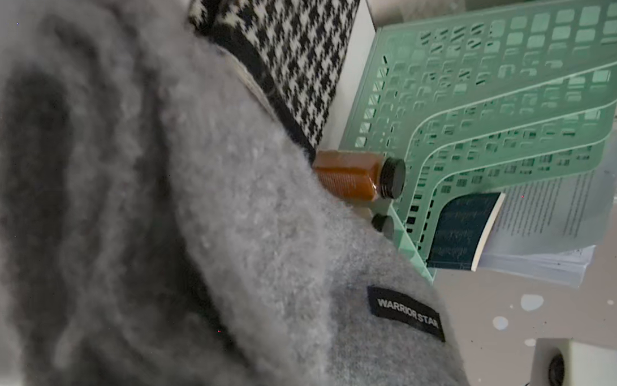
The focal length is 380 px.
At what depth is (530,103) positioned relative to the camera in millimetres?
548

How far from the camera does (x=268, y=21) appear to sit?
319 millimetres

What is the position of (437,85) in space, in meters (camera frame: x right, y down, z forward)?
(0.153, -0.123, 0.555)

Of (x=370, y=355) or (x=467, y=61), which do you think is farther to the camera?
(x=467, y=61)

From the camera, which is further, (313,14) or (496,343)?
(496,343)

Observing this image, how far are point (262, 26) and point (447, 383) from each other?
0.258 meters

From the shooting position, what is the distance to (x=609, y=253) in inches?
30.68

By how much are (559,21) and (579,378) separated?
45.8 cm

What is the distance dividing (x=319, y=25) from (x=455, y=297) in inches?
24.34

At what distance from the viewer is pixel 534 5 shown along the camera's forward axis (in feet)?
1.784

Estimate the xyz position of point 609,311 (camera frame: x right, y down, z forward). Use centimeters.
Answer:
(47.7, 18.9, 73.9)

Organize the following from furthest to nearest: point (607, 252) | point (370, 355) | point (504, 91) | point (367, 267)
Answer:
point (607, 252), point (504, 91), point (367, 267), point (370, 355)

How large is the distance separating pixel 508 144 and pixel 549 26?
160 millimetres

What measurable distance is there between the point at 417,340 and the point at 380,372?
0.026 m

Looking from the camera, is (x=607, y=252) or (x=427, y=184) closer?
(x=427, y=184)

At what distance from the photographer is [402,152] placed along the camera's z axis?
0.530 meters

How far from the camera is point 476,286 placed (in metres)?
0.825

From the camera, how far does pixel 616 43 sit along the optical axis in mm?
502

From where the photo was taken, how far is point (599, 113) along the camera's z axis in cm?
57.9

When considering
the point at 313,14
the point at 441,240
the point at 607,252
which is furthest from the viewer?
the point at 607,252

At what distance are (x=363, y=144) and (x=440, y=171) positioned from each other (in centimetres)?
17.7

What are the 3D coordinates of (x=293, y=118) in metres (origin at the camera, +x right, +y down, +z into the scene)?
(-0.018, -0.063, 0.368)

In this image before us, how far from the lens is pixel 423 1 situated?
64.7cm
